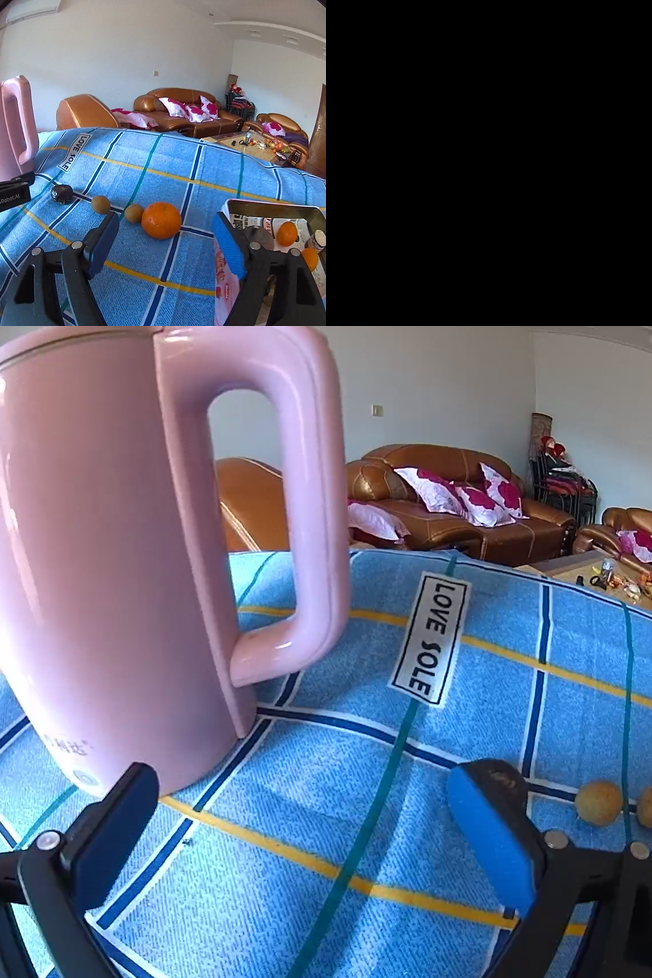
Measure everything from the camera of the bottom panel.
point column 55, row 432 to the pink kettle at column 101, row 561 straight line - 5 centimetres
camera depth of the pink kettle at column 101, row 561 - 10 centimetres
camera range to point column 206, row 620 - 14 centimetres
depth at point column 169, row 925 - 10 centimetres
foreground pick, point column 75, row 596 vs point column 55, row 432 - point column 55, row 432
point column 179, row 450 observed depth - 10 centimetres
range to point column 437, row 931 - 10 centimetres
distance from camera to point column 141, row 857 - 12 centimetres
